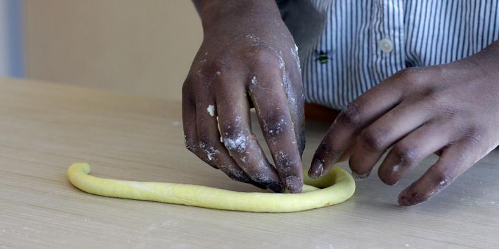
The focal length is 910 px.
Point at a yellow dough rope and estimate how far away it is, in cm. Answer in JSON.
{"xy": [221, 197], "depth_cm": 69.7}
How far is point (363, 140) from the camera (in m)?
0.674
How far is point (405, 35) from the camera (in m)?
0.857
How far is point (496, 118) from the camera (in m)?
0.689
